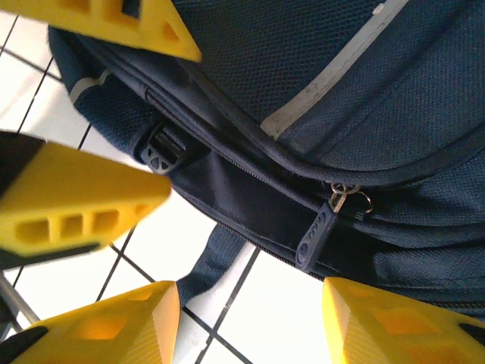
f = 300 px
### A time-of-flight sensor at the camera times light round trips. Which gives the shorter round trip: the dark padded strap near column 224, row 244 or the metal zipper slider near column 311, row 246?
the metal zipper slider

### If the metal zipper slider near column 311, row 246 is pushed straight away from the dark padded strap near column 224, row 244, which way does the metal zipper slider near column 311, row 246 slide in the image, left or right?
right

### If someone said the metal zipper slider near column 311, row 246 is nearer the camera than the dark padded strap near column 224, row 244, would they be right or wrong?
right

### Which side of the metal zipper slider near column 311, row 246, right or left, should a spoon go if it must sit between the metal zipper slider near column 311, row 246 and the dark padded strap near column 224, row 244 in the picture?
left

